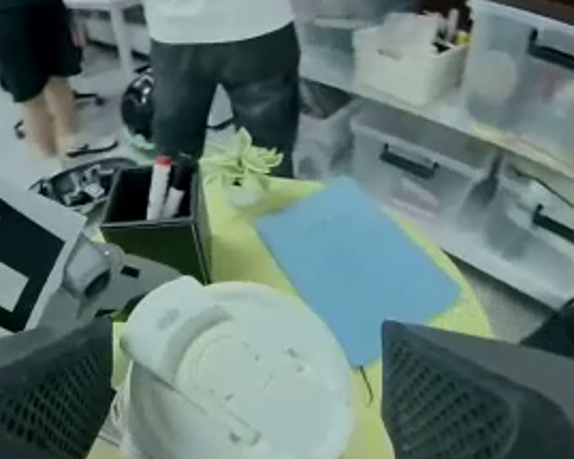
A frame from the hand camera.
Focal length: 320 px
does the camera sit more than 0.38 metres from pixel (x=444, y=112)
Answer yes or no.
yes

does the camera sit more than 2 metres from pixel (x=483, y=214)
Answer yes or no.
no

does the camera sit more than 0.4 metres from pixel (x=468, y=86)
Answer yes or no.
yes

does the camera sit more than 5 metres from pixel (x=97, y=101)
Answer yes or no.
no

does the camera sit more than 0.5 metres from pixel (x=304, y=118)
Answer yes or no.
yes

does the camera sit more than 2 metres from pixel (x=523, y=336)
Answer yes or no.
no

